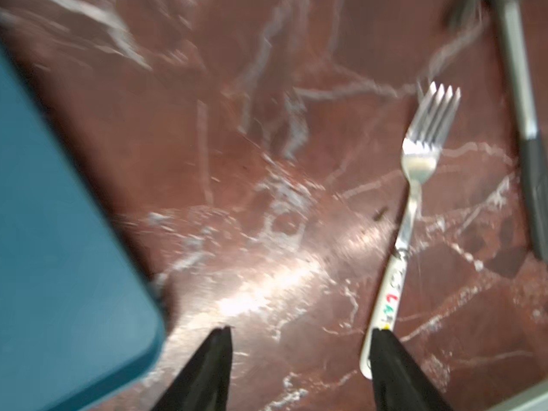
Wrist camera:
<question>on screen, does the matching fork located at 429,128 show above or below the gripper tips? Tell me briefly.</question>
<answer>The matching fork located at 429,128 appears above the gripper tips in the frame.</answer>
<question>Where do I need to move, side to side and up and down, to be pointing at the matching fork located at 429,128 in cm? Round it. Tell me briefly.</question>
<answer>Approximately 8 cm to the right and 3 cm up.</answer>
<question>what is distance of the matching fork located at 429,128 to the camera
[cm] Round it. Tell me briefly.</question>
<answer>It's about 18 cm away.</answer>
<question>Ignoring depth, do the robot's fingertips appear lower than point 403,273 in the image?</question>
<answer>Yes.</answer>
